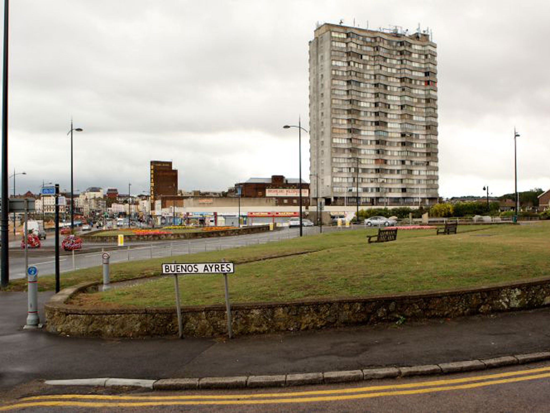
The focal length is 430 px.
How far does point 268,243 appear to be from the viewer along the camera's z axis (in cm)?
3155

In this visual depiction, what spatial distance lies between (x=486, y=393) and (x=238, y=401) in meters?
3.21

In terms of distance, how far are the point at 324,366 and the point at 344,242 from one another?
20.3m

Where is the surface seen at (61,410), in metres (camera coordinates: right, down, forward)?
(-2.74, 2.62, 5.50)

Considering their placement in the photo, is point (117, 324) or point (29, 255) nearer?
point (117, 324)

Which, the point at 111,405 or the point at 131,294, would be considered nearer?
the point at 111,405

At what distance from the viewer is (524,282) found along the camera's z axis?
30.1 ft

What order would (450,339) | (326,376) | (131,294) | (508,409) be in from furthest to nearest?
(131,294)
(450,339)
(326,376)
(508,409)

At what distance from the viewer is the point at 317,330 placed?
8.38 metres

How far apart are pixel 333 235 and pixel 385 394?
96.6 ft

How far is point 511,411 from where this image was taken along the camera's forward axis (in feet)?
16.4

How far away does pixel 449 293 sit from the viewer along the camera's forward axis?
29.0 ft

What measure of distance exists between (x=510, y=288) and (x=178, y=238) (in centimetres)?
3785

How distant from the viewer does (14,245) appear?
40.2 m

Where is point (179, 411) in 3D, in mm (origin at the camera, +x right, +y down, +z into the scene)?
(-1212, 2589, 5418)

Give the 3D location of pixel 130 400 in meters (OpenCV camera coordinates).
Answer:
(-1.94, 2.61, 5.77)

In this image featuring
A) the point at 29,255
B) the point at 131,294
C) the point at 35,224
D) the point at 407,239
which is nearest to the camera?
the point at 131,294

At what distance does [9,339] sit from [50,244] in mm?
37903

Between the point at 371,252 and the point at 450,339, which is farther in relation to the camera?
the point at 371,252

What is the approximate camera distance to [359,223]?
6844cm

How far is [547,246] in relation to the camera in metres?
17.2

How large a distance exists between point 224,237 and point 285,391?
40.2 meters

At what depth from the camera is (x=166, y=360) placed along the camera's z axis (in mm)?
7141
